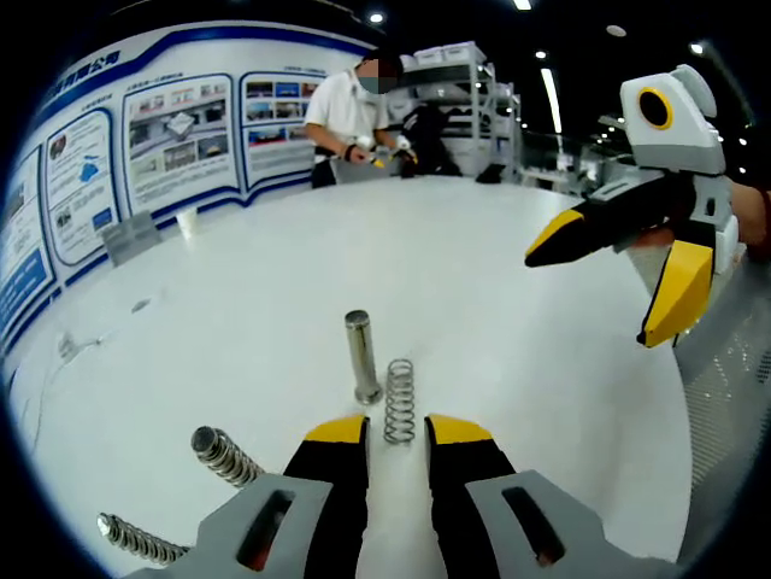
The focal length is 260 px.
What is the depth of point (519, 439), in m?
0.109
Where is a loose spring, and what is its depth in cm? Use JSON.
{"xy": [398, 391], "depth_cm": 14.1}
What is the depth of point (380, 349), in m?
0.180
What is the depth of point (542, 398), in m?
0.130
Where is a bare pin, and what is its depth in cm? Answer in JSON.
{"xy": [359, 355], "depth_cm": 12.2}
